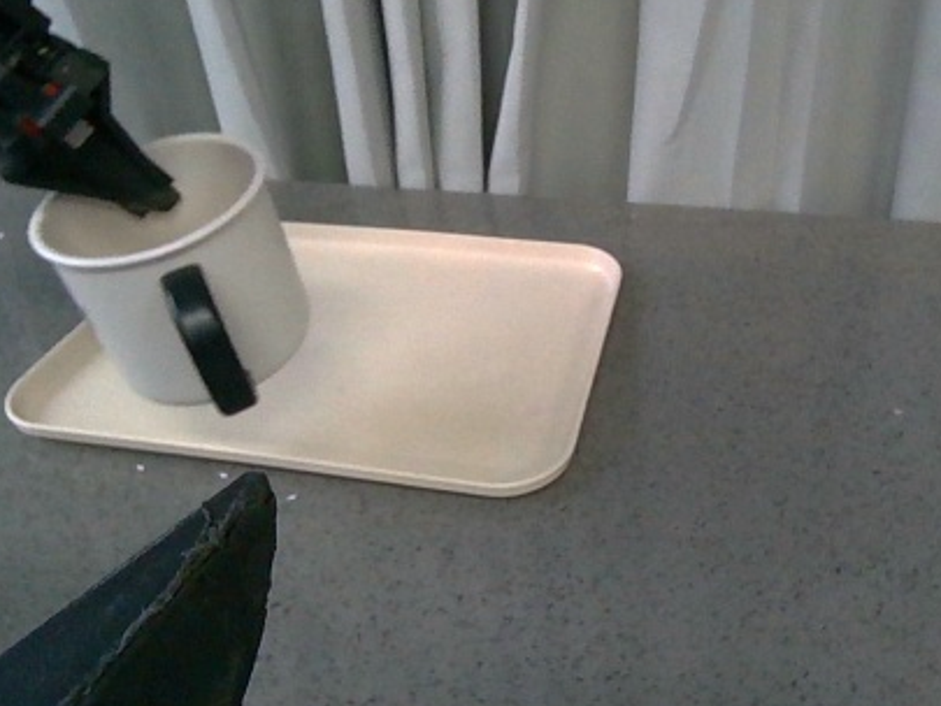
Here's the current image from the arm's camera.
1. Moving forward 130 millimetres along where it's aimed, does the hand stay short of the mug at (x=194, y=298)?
Yep.
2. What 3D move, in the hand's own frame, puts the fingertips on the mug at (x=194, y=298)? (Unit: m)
left by 0.166, then down by 0.117, then forward by 0.245
